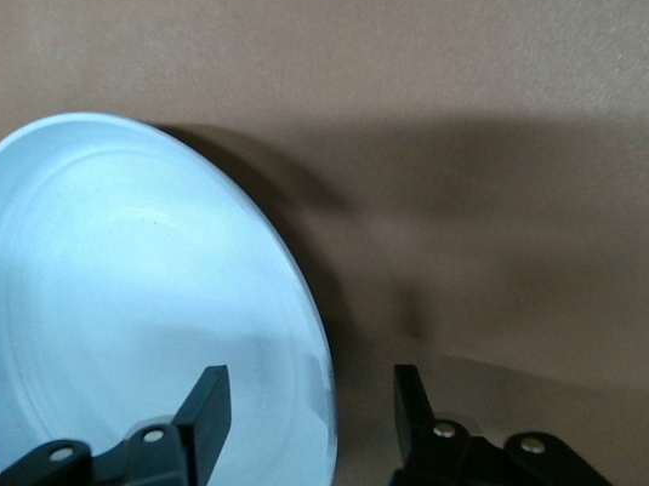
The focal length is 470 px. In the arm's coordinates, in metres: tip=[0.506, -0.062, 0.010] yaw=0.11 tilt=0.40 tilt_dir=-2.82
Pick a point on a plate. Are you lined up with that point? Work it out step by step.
Plate: at (115, 268)
Going straight down, the gripper lands at: (319, 376)
Offset right in the image: about -0.101 m
Offset up in the image: about 0.028 m
Image right, in the arm's axes = (cos(yaw), sin(yaw)) = (cos(0.11), sin(0.11)) = (0.994, 0.110)
Image up, in the arm's axes = (-sin(yaw), cos(yaw)) = (-0.110, 0.994)
Move = offset right * image right + offset up * image up = -0.101 * (0.994, 0.110) + 0.028 * (-0.110, 0.994) = (-0.103, 0.017) m
New position = tip + move = (0.506, -0.062) + (-0.103, 0.017) = (0.403, -0.045) m
Distance to move = sqrt((-0.103)^2 + 0.017^2) = 0.104 m
Lined up (within 0.02 m)? 0.104 >= 0.02, so no
